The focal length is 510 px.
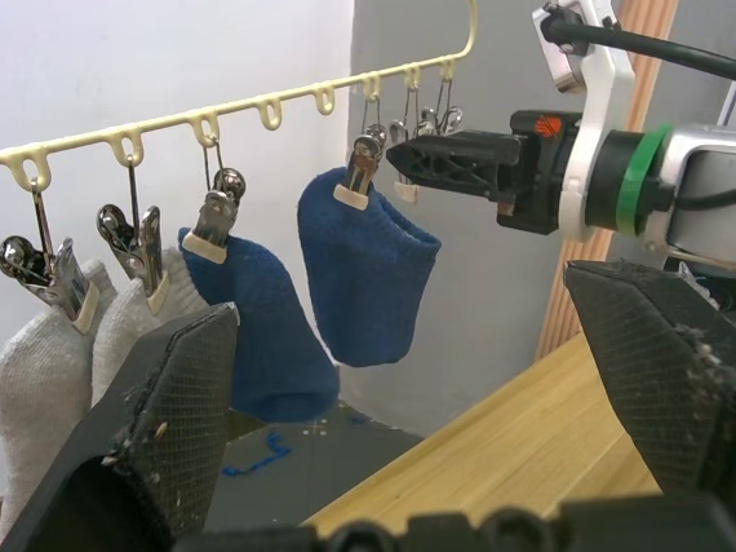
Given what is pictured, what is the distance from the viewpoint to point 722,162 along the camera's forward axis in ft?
0.679

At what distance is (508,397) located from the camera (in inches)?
18.84

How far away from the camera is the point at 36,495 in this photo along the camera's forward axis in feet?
0.199

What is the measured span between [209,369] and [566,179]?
0.205 m

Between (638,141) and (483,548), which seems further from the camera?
(638,141)

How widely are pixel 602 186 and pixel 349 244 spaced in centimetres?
15.7

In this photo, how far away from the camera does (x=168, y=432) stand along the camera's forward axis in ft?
0.228

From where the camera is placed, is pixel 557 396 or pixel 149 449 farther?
pixel 557 396

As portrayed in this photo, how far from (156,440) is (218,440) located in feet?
0.086

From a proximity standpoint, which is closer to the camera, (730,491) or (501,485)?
(730,491)

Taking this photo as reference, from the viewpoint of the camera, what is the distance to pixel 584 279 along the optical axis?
99 millimetres

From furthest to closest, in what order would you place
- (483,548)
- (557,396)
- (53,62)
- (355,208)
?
(53,62) > (557,396) > (355,208) > (483,548)

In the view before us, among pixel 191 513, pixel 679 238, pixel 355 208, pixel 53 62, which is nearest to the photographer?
pixel 191 513

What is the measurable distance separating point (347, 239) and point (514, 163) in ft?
0.401

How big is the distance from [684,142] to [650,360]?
0.600 ft

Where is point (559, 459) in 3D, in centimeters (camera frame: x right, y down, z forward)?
(15.6, 14.9, 41.3)

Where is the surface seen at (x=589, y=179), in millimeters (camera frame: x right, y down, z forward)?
(103, -45, 236)

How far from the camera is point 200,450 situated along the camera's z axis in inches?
3.15

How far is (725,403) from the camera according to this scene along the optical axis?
6.1cm

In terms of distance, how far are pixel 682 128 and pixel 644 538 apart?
0.224 meters

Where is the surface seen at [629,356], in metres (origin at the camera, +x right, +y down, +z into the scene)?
(0.042, 0.013, 0.081)

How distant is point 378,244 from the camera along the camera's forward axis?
13.05 inches

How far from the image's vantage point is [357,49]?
0.921m
